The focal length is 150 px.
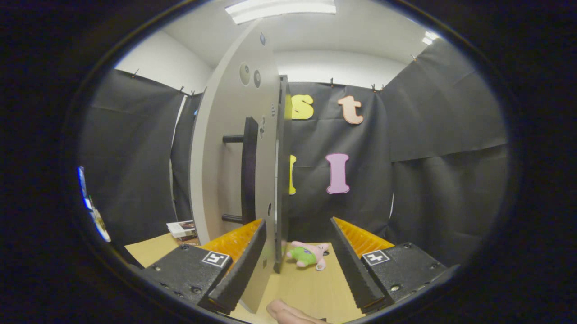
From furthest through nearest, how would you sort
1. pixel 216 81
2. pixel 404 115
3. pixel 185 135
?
1. pixel 185 135
2. pixel 404 115
3. pixel 216 81

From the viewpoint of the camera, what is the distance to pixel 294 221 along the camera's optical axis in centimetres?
94.9

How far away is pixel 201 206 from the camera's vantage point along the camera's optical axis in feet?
0.41

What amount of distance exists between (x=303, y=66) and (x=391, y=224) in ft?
6.08

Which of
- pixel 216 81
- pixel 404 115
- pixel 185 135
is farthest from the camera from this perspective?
pixel 185 135

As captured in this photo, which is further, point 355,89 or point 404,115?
point 355,89

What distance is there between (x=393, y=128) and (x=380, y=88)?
532 millimetres

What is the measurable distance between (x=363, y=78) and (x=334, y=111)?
63.2cm

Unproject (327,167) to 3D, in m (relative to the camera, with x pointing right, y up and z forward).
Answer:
(0.240, -0.027, 0.973)

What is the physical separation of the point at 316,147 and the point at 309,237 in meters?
0.76

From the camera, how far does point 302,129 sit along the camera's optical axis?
100.4 cm

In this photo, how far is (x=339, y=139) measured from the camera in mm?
986

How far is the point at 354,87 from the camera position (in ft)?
3.33

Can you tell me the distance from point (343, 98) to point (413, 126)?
0.61 meters

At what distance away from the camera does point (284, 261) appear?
580 mm

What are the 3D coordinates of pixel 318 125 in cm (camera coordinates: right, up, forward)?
(18.6, 31.5, 100.5)

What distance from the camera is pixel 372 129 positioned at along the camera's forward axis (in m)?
0.97

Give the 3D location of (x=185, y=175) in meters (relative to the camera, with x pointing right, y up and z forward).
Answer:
(-0.901, -0.115, 0.964)

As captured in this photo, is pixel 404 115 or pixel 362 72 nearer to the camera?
pixel 404 115

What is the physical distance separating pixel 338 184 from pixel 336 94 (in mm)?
814

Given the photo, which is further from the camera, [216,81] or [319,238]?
[319,238]

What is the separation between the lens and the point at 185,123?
1.02 metres

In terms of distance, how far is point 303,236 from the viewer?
939mm
